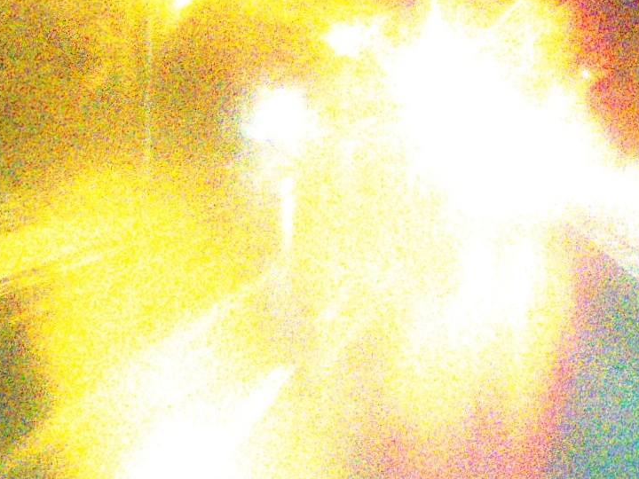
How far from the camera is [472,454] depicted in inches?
276

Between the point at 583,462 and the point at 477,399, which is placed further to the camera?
the point at 477,399

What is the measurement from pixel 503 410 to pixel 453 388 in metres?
0.80

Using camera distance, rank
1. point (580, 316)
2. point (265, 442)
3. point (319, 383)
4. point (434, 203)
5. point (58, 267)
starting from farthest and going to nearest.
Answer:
point (434, 203) → point (58, 267) → point (580, 316) → point (319, 383) → point (265, 442)

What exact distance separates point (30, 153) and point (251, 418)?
18.2 meters

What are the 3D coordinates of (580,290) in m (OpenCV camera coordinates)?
(2.61, 0.50, 14.21)

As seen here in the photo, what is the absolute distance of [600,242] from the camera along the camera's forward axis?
66.4 ft

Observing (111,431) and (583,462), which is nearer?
(583,462)

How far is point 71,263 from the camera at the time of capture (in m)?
16.6

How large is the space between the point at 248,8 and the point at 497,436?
49471mm

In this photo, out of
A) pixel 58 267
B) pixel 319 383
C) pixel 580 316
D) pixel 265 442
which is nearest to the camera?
pixel 265 442

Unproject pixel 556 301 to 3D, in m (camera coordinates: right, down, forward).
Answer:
(2.20, 0.55, 13.30)

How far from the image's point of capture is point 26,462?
693cm

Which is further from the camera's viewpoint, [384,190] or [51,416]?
[384,190]

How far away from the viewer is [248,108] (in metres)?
58.8

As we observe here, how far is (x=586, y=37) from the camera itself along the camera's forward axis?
85.4ft

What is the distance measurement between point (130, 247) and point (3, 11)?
19.1 feet

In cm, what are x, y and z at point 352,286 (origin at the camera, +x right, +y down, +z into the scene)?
(33, 44, 1416)

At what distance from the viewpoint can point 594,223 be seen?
2309 cm

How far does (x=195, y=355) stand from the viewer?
10.3 m

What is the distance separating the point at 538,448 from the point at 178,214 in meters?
16.9

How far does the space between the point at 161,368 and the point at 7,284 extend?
5.17 meters

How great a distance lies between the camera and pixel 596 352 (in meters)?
10.1
